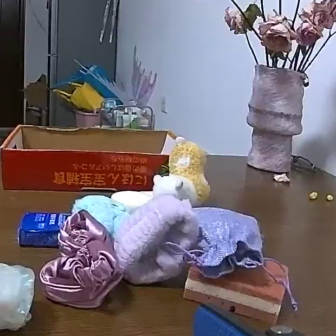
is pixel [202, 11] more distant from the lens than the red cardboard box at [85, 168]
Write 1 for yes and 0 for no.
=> 1
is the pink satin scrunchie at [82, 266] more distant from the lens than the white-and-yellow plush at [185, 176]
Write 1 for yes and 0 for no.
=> 0
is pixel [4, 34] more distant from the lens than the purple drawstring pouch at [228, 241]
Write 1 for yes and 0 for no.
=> 1
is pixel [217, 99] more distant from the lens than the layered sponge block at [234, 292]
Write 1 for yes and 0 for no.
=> 1
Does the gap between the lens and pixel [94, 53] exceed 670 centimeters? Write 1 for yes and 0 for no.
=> 0
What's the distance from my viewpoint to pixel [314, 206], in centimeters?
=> 74
